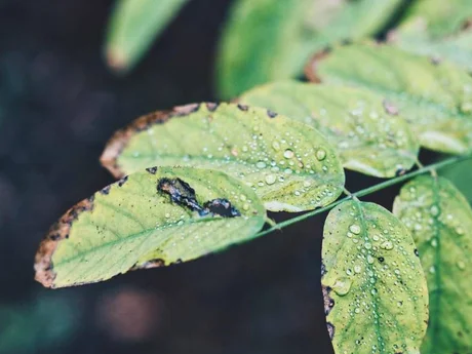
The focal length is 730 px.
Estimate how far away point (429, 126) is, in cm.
14.0
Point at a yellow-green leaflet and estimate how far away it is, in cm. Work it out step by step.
Position in the image: (236, 152)
Opposite edges: (119, 131), (343, 170)
Apparent size = sqrt((343 - 119)**2 + (170 - 131)**2) = 227 px
Real size ~ 3.8 cm
Distance = focal length * real size / apparent size = 730 * 3.8 / 227 = 12.2 cm
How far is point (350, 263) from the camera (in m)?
0.116
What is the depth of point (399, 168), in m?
0.130
